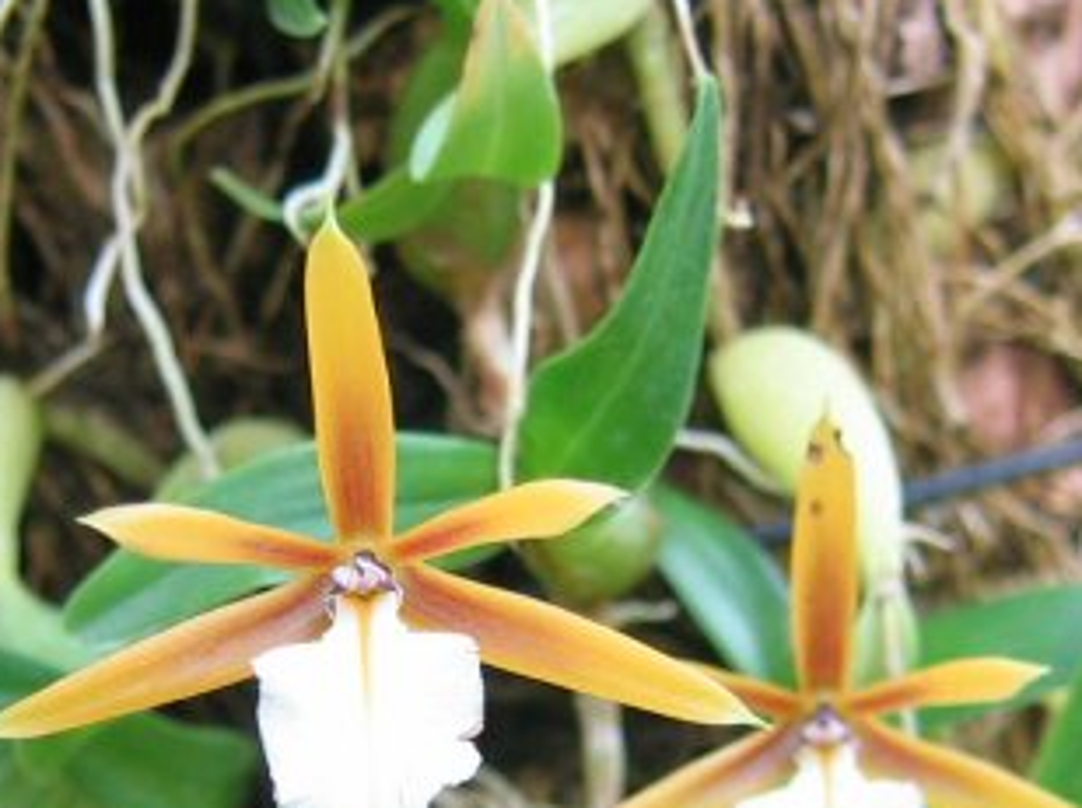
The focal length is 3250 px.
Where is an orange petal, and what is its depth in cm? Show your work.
Position in the image: (565, 648)
Opposite edges: (397, 578), (754, 718)
Apparent size = sqrt((754 - 397)^2 + (718 - 578)^2) = 383 px
Physical size: about 2.1 cm
Depth = focal length * physical size / apparent size = 3250 * 2.1 / 383 = 17.8 cm
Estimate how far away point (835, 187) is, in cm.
22.2
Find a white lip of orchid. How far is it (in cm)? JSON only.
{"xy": [369, 722], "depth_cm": 17.2}
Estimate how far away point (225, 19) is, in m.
0.218
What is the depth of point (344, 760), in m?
0.172
